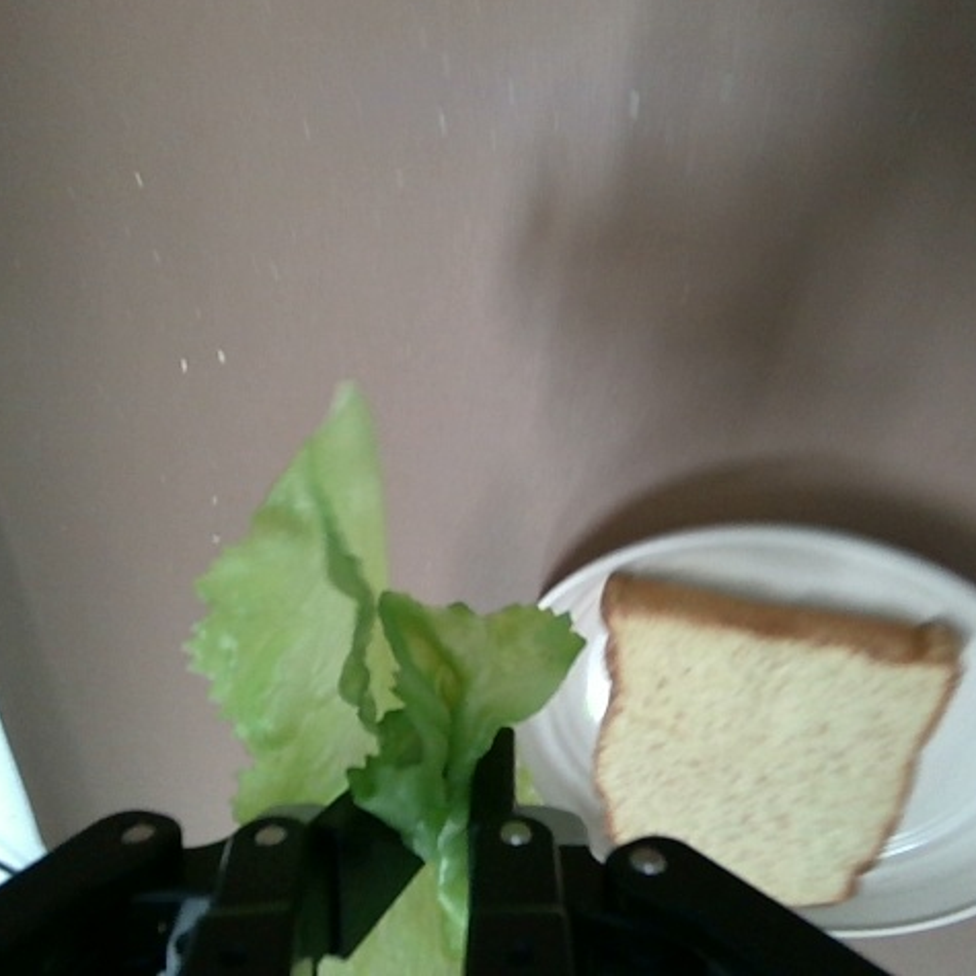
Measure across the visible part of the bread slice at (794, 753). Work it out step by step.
Physical size ≈ 10.9 cm
Opposite edges: (603, 723), (913, 772)
Size in the image = √((913 - 603)² + (772 - 723)²) = 314 px
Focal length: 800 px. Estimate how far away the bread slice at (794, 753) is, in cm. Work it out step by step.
Distance from the camera = focal length × physical size / size in the image = 800 × 10.9 / 314 = 27.8 cm
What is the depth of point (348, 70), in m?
0.233
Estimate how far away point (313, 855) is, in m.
0.110
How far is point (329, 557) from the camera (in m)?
0.147
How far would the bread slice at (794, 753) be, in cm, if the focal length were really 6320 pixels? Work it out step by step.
Distance from the camera = focal length × physical size / size in the image = 6320 × 10.9 / 314 = 219.4 cm
